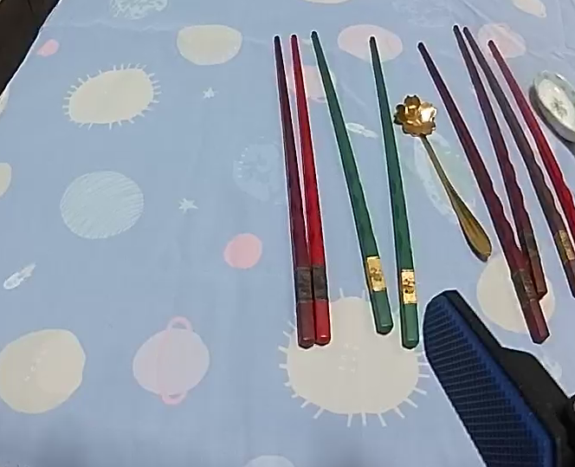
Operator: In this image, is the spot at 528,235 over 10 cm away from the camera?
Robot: Yes
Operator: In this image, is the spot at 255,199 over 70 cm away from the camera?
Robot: No
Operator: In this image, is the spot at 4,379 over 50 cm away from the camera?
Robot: No
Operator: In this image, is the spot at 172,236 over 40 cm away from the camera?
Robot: No
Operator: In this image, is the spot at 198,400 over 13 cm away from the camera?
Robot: Yes
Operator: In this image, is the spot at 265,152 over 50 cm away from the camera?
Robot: No
